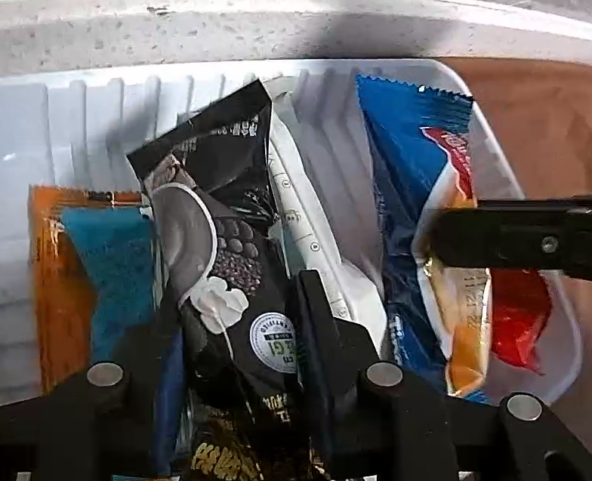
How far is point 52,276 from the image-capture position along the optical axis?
0.149 metres

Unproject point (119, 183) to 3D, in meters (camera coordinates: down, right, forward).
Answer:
(-0.022, -0.071, 0.177)

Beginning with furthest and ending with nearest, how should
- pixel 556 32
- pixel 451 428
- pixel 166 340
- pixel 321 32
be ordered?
1. pixel 556 32
2. pixel 321 32
3. pixel 166 340
4. pixel 451 428

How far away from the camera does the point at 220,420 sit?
3.92 inches

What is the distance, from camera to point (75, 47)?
0.150 metres

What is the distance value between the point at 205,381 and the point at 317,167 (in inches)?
5.56

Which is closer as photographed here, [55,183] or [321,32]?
[55,183]

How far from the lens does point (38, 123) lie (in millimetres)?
158

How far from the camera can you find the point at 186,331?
10.4 centimetres

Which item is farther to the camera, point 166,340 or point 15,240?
point 15,240

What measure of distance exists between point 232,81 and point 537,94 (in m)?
0.280

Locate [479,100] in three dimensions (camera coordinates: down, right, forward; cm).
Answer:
(-9.2, 13.0, 29.7)

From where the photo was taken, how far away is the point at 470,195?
15.9 cm

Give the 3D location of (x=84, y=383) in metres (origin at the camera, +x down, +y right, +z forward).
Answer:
(0.028, -0.038, 0.077)

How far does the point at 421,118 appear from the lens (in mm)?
156

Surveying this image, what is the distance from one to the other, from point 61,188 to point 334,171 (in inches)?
5.00

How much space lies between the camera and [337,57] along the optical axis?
22.5 centimetres

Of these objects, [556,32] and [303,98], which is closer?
[303,98]

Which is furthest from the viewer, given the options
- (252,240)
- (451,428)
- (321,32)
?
(321,32)

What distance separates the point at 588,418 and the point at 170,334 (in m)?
0.281

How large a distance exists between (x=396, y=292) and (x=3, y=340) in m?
0.135

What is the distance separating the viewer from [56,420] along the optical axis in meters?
0.067

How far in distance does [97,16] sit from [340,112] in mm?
134
